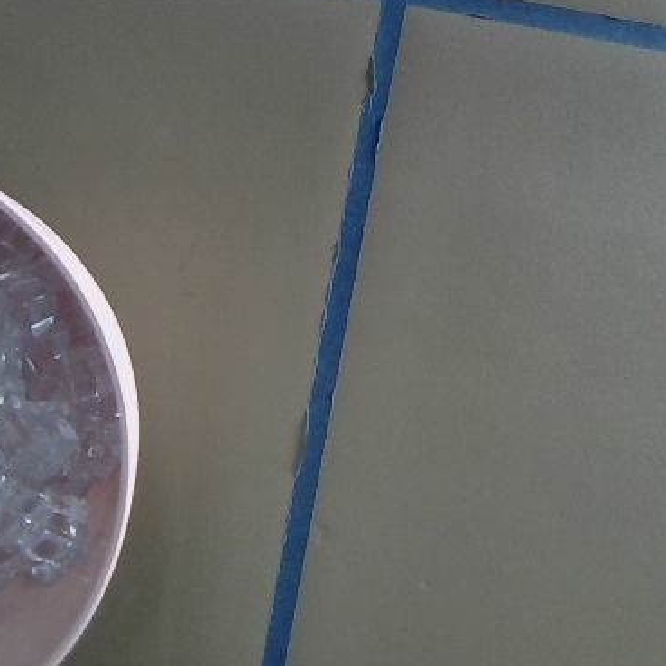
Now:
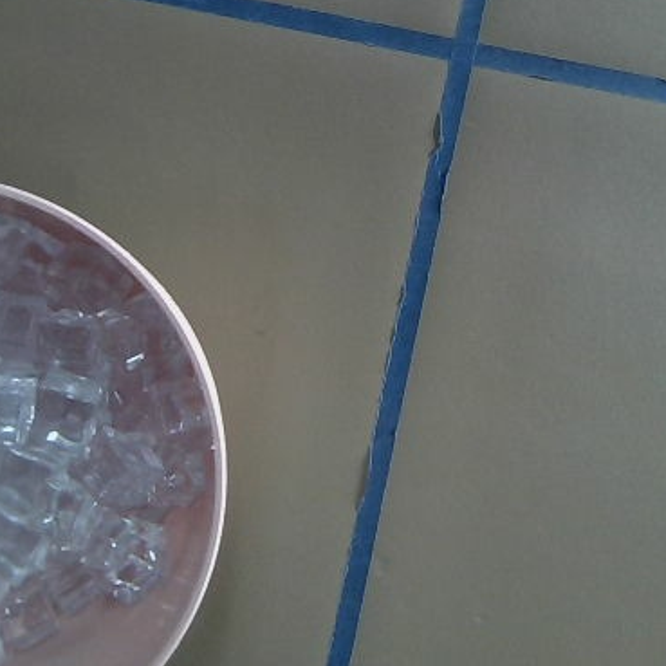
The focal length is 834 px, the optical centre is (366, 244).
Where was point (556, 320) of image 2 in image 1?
[500, 274]
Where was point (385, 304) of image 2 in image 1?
[319, 261]
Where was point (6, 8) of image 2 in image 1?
out of view
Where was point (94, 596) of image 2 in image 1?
[14, 574]
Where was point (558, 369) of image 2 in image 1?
[502, 325]
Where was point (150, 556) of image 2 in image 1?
[70, 532]
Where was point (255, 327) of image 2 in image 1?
[182, 288]
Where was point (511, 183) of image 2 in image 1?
[450, 130]
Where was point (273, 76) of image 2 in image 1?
[193, 20]
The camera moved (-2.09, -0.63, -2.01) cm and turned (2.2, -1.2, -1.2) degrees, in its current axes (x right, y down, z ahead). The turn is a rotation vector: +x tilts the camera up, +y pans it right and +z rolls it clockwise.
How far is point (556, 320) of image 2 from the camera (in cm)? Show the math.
Same point in image 1: (500, 274)
Lens distortion: small
Without the rotation = (500, 274) rotated by (-2.2, 1.2, 1.2) degrees = (517, 309)
Disparity in x = 517 − 556 = -39 px
Pixels from centre = 517 − 366 = 151 px
Depth = (focal length × move right − pixels from centre × move ahead) ÷ disparity = (834 × (-2.09) − 151 × (-2.01)) ÷ (-39) = (-1743.06 − (-303.51)) ÷ (-39) = -1439.55 ÷ (-39) = 36.9 cm
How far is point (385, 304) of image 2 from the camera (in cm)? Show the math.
Same point in image 1: (319, 261)
Lens distortion: small
Without the rotation = (319, 261) rotated by (-2.2, 1.2, 1.2) degrees = (336, 292)
Disparity in x = 336 − 385 = -49 px
Pixels from centre = 336 − 366 = -30 px
Depth = (focal length × move right − pixels from centre × move ahead) ÷ disparity = (834 × (-2.09) − (-30) × (-2.01)) ÷ (-49) = (-1743.06 − 60.3) ÷ (-49) = -1803.36 ÷ (-49) = 36.8 cm
